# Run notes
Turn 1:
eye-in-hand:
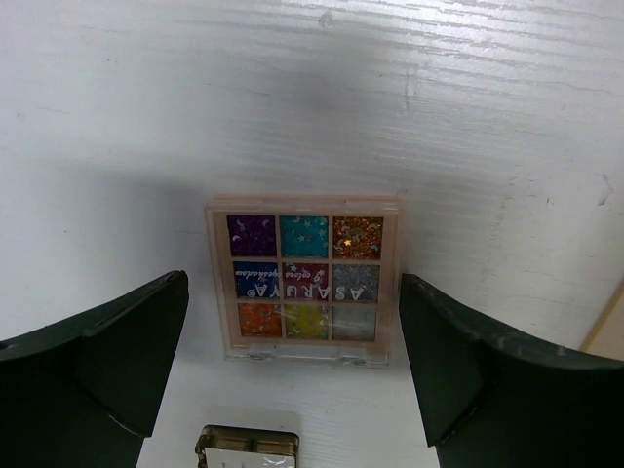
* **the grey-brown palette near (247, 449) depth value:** 189 millimeters.
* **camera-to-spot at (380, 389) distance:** 175 millimeters.
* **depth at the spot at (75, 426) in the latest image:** 78 millimeters.
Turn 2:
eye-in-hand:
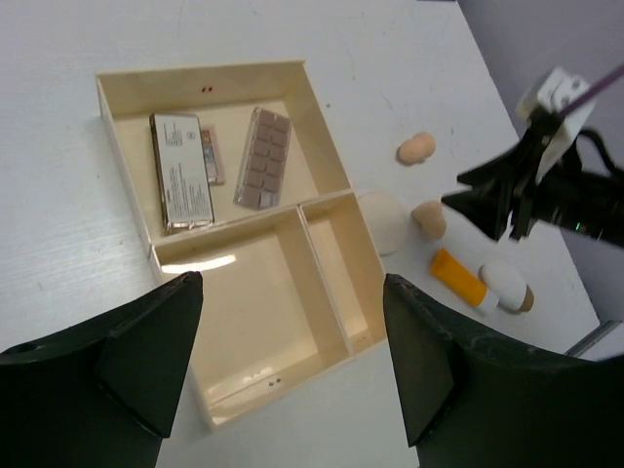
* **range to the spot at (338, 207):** 461 millimeters.
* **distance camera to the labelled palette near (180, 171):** 402 millimeters.
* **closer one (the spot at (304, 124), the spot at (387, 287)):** The spot at (387, 287).
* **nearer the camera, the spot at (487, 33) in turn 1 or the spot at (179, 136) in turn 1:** The spot at (487, 33) in turn 1.
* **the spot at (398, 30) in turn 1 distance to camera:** 113 millimeters.
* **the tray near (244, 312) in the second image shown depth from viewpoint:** 418 millimeters.
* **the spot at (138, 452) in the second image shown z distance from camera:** 95 millimeters.
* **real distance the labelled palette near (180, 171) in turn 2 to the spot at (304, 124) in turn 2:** 167 millimeters.
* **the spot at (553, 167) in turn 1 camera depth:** 125 millimeters.
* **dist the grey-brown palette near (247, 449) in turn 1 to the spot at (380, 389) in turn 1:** 75 millimeters.
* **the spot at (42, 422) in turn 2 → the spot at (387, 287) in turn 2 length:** 109 millimeters.
